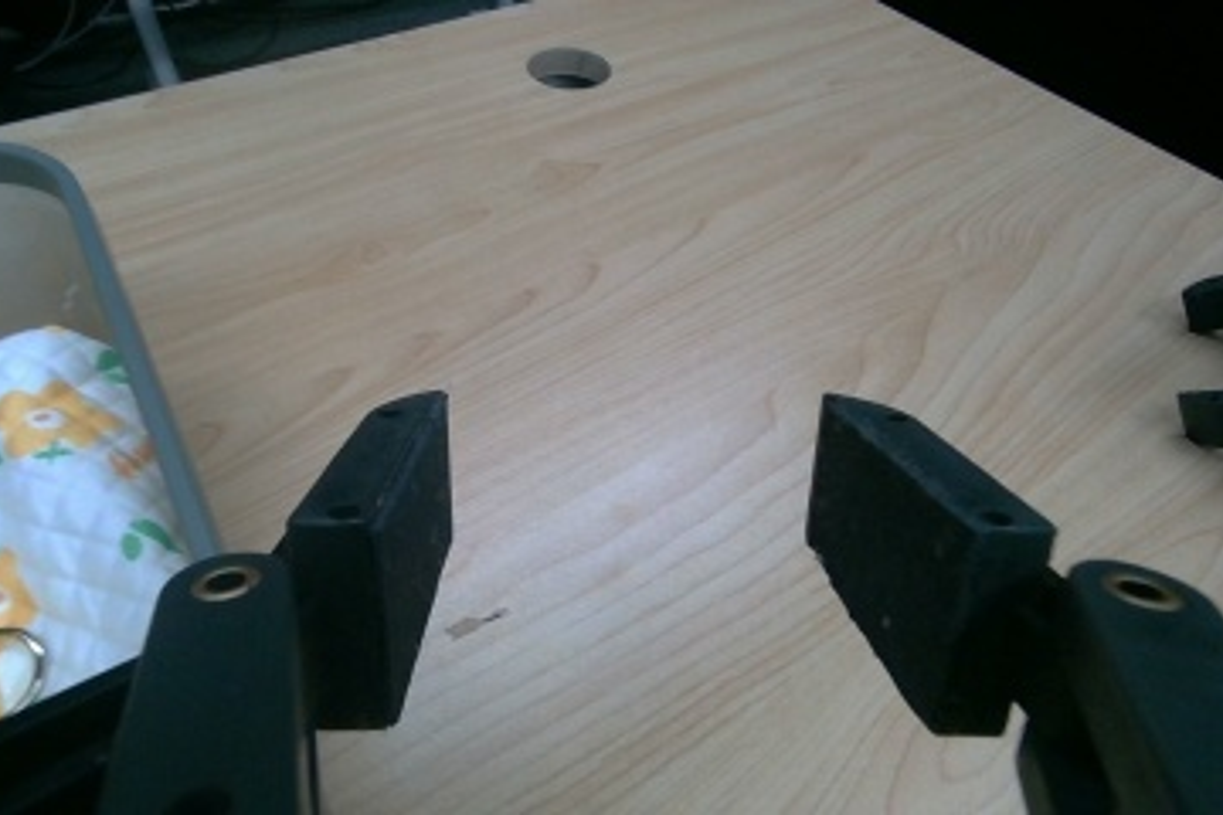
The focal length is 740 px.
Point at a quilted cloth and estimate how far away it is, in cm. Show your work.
Position in the image: (8, 524)
Edges: (13, 337), (13, 626)
Apparent size = 626 - 337 = 289 px
Physical size ≈ 8.2 cm
Distance from the camera = focal length * physical size / apparent size = 740 * 8.2 / 289 = 21.0 cm
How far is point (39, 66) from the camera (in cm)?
161.1
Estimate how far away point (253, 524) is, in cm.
23.9
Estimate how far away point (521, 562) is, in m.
0.237
